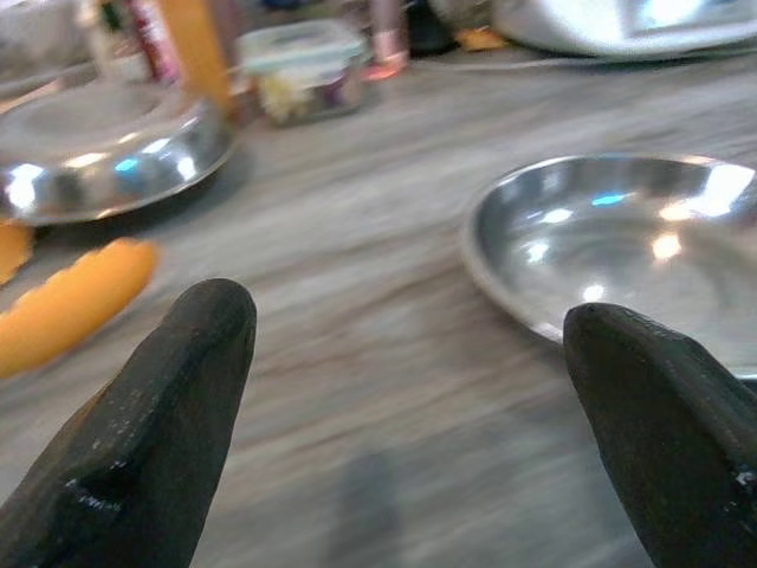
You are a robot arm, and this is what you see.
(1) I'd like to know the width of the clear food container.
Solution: 9.3 cm.
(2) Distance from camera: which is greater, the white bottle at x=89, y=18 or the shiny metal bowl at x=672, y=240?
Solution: The white bottle.
